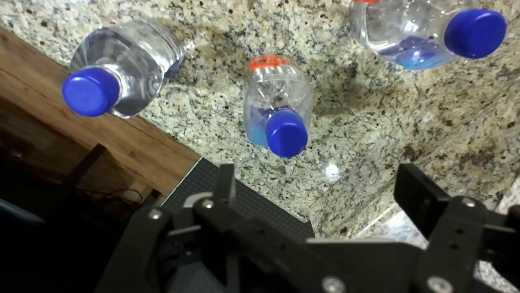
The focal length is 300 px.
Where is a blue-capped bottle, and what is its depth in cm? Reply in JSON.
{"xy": [277, 88], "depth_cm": 25.3}
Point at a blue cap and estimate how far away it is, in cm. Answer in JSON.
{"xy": [475, 29], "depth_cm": 19.1}
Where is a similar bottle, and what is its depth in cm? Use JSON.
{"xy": [421, 33], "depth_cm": 22.8}
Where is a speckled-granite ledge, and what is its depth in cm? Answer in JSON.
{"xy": [434, 118], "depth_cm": 37.4}
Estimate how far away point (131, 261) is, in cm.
8.7
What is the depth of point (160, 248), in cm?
9.4
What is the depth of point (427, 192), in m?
0.132
